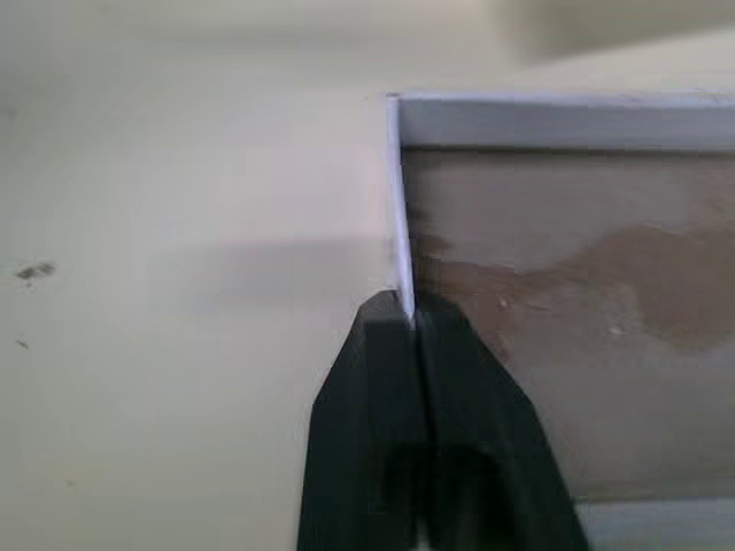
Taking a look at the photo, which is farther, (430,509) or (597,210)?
(597,210)

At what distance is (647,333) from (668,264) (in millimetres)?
20

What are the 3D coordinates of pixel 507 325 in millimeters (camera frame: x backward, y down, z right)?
(-103, 11, 33)

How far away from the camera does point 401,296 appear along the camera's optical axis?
0.286 ft

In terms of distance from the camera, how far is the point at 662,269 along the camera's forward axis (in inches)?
4.41

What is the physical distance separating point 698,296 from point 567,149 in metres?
0.05

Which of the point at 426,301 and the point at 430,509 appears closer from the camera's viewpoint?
the point at 430,509

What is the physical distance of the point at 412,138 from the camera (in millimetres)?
113

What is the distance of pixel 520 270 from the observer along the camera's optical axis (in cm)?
10.8

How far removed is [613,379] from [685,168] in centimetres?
6.6

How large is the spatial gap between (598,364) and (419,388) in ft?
0.19

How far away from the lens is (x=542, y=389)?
0.320ft

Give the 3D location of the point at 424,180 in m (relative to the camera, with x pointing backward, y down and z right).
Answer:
(-0.114, -0.024, 0.016)

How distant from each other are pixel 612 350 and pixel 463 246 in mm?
41

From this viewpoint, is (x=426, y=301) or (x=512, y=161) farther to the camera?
(x=512, y=161)

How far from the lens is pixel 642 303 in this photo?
0.355ft

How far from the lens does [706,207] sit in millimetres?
119

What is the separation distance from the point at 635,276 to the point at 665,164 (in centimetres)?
3.6

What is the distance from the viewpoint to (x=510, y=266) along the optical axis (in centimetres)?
10.8

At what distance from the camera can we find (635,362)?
0.338 feet

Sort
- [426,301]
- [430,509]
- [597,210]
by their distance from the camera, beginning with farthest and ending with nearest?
1. [597,210]
2. [426,301]
3. [430,509]

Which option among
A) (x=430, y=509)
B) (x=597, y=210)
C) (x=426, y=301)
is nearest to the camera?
(x=430, y=509)

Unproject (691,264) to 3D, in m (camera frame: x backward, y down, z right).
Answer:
(-0.114, -0.003, 0.084)
